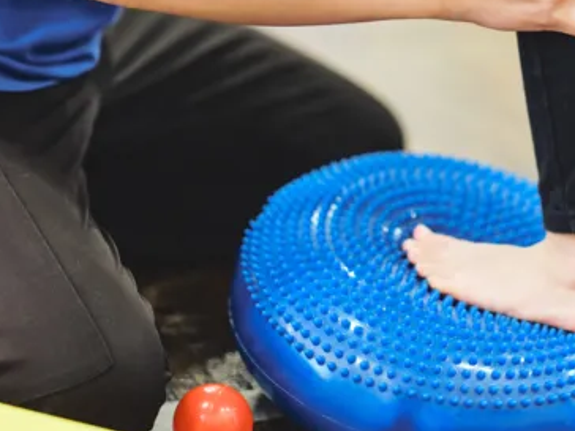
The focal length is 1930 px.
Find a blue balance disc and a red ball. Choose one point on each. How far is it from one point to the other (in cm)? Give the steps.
Blue balance disc: at (414, 333), depth ~ 154.7 cm
Red ball: at (214, 420), depth ~ 154.4 cm
Offset across the image ~ 17.5 cm
Depth offset = 154.7 - 154.4 = 0.3 cm
Straight-line distance = sqrt(offset across the image**2 + depth offset**2) = sqrt(17.5**2 + 0.3**2) = 17.5 cm
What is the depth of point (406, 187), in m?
1.764
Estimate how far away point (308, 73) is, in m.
1.954
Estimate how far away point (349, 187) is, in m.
1.748
